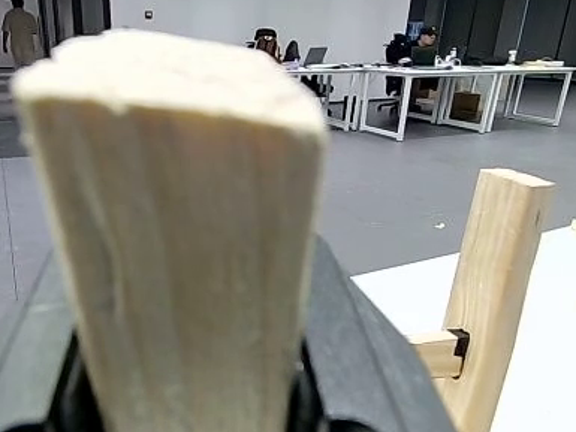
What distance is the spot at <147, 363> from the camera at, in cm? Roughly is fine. approx. 6 cm
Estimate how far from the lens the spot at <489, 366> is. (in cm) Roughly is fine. approx. 27 cm
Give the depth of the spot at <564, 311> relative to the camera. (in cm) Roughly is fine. approx. 65 cm
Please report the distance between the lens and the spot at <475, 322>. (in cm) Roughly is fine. approx. 27 cm
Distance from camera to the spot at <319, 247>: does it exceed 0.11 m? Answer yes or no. no
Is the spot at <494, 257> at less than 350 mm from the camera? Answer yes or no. yes
